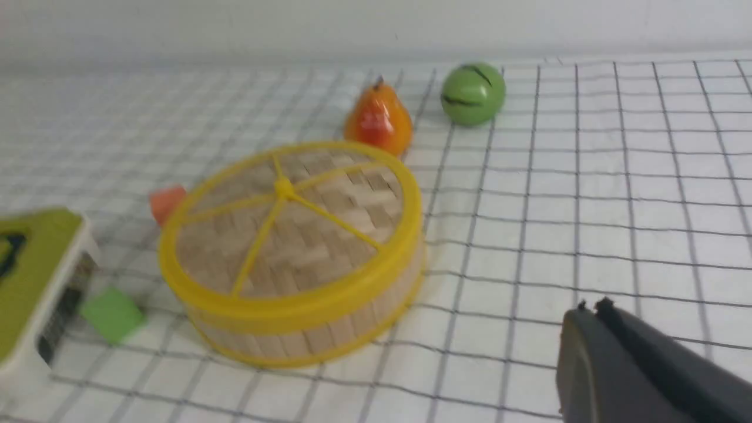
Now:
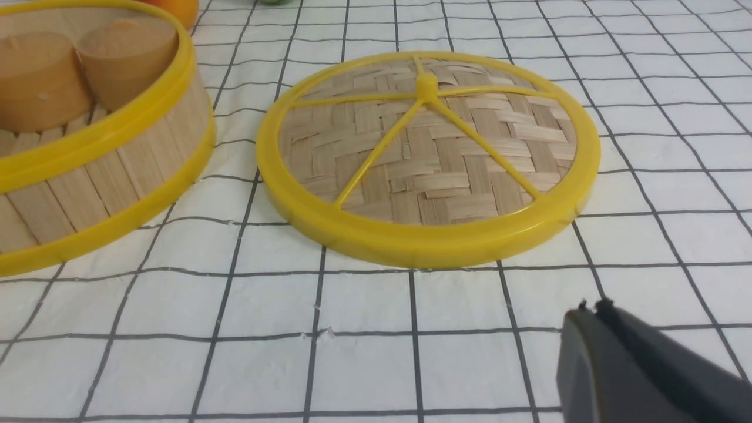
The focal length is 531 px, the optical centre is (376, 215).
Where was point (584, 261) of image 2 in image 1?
out of view
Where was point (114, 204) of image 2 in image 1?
[361, 330]
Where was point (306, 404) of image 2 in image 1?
out of view
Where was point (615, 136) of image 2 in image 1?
out of view
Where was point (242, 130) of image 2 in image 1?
[447, 263]
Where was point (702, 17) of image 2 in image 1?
out of view
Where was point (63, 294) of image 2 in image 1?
[325, 392]
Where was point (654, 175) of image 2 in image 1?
out of view
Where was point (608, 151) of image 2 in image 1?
out of view
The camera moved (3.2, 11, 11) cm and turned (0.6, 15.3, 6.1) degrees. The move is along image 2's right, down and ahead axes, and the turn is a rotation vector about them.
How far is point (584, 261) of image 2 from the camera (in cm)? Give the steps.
Same point in image 1: out of view, so can't triangulate
Depth by eye ≈ 28.7 cm
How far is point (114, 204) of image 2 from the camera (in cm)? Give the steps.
Same point in image 1: (361, 330)
Lens distortion: small
Without the rotation = (361, 330) rotated by (-0.6, -15.3, -6.1) degrees = (228, 350)
Parallax in y = 350 − 204 = 146 px
Pixels from centre = 350 − 215 = 135 px
Depth = (focal length × move down − pixels from centre × move ahead) / parallax = (531 × 11 − 135 × 11) / 146 = (5841 − 1485) / 146 = 4356 / 146 = 29.8 cm
